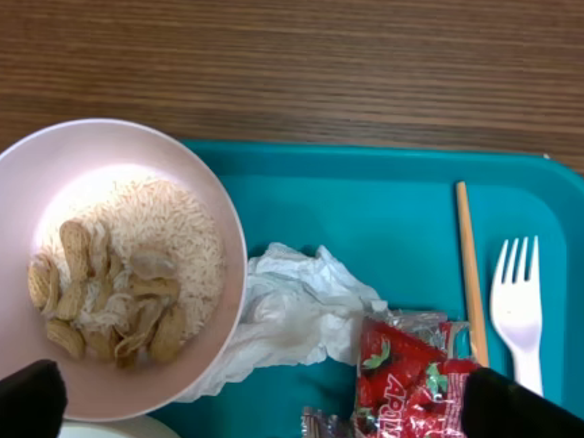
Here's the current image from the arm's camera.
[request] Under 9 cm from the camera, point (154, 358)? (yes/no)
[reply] No
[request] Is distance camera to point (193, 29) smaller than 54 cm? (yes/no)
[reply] Yes
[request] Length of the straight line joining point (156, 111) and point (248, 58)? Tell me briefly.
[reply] The distance is about 5.4 cm.
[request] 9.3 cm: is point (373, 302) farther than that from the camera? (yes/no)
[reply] Yes
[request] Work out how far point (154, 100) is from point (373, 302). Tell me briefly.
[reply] About 14.7 cm apart.
